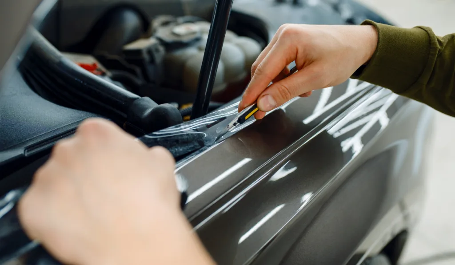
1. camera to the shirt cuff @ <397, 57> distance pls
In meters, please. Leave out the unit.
0.577
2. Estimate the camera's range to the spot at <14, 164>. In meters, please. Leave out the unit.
0.422
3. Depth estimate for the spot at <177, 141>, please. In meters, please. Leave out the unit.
0.447
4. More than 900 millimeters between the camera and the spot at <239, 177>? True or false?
false
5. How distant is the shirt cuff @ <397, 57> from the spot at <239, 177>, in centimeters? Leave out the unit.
28.0
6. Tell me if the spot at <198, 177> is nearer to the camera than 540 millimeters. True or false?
true
